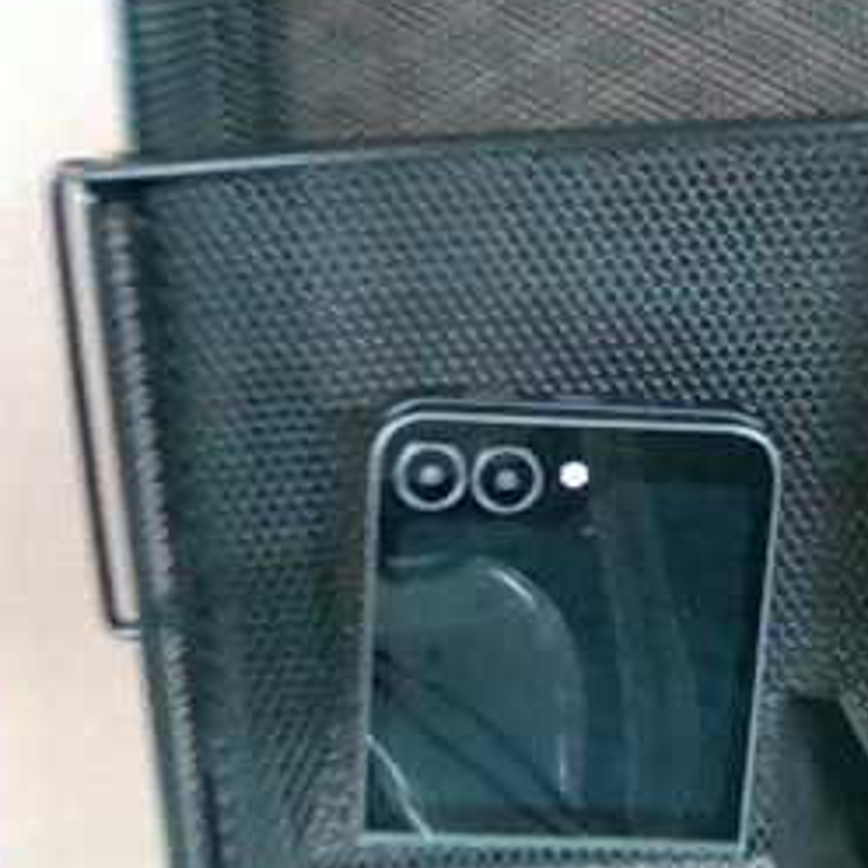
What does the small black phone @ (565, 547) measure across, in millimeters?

approximately 72 mm

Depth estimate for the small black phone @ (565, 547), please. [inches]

approximately 9.6 in

